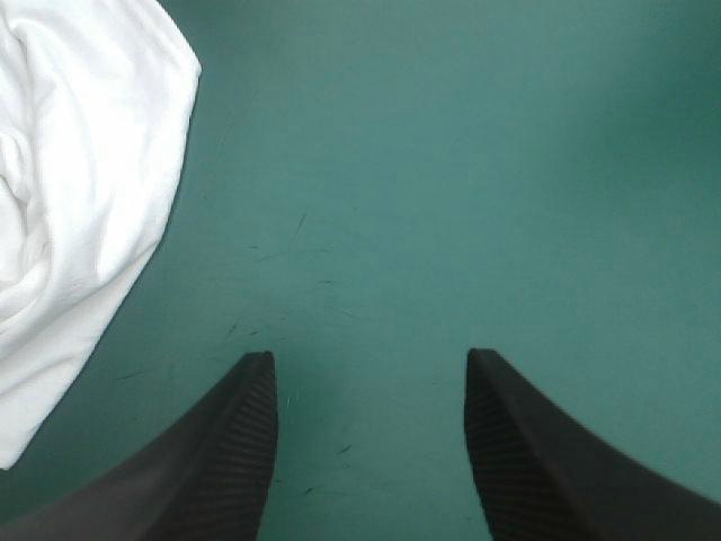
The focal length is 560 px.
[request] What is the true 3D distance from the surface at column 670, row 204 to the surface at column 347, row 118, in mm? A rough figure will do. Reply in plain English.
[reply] The direct distance between the surface at column 670, row 204 and the surface at column 347, row 118 works out to 252 millimeters.
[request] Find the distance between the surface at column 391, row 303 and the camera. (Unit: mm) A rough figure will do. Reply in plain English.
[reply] Measured from the camera, the surface at column 391, row 303 is 372 millimeters away.
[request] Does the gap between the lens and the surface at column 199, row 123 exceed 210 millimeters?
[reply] yes
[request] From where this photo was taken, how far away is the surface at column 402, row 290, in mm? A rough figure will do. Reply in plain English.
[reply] In camera coordinates, the surface at column 402, row 290 has a depth of 376 millimeters.
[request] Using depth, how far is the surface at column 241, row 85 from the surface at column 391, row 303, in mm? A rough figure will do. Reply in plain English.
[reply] As the crow flies, the surface at column 241, row 85 to the surface at column 391, row 303 is 185 millimeters.
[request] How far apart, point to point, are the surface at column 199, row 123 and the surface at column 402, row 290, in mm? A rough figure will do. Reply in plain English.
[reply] The distance separating the surface at column 199, row 123 and the surface at column 402, row 290 is roughly 178 millimeters.
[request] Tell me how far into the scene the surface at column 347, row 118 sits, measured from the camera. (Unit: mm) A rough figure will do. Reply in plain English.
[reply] In camera coordinates, the surface at column 347, row 118 has a depth of 398 millimeters.
